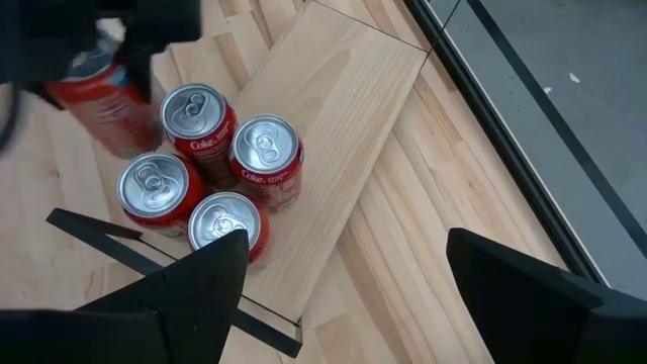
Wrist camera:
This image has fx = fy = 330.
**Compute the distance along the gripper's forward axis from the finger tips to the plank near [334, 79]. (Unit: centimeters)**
Estimated 37 centimeters.

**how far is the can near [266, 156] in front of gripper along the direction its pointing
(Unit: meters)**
That'd be 0.17 meters.

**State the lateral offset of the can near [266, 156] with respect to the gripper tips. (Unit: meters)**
0.06 meters to the left, more or less.

